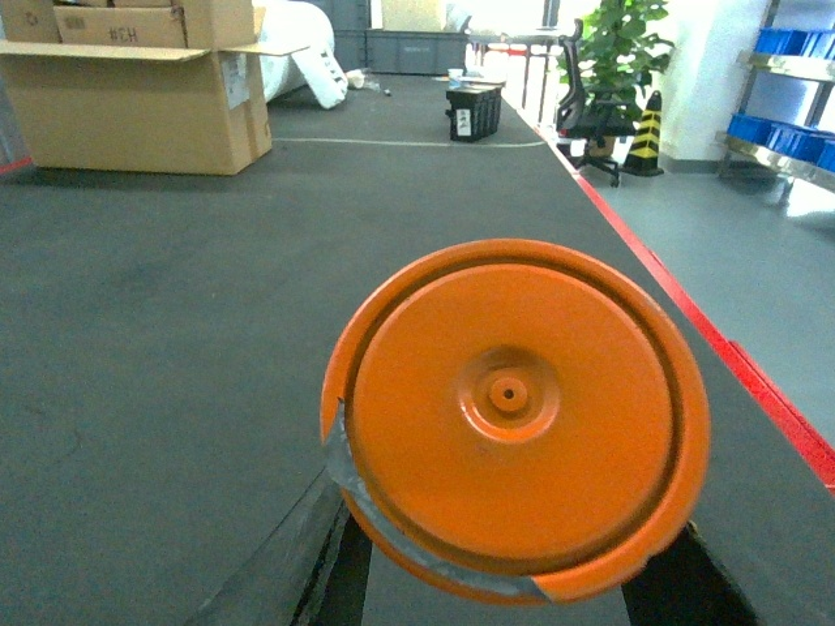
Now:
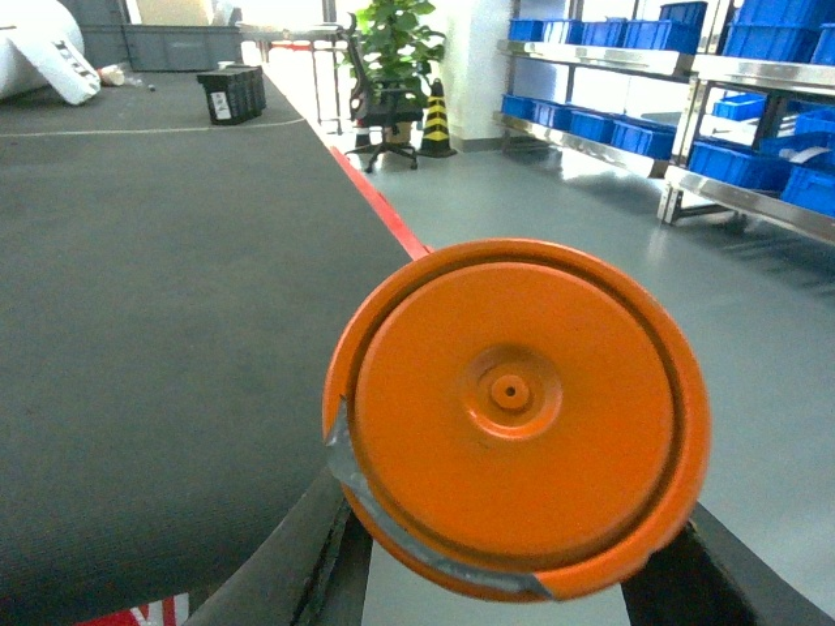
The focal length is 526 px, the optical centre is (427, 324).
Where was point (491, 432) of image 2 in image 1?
moved
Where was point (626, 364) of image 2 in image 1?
moved
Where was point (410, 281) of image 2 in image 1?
moved
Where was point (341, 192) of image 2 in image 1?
[603, 242]
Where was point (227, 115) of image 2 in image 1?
[468, 132]
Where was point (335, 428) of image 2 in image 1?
moved
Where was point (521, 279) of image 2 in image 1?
moved
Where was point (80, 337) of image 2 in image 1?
hidden
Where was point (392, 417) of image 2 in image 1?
moved
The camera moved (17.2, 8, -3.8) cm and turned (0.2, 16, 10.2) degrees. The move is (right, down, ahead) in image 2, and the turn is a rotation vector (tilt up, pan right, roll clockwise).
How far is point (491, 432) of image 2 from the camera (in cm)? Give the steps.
Match in image 1: it moved, so can't triangulate
Estimated depth ≈ 6.7 cm
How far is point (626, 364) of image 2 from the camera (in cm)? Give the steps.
Match in image 1: it moved, so can't triangulate
Estimated depth ≈ 6.6 cm
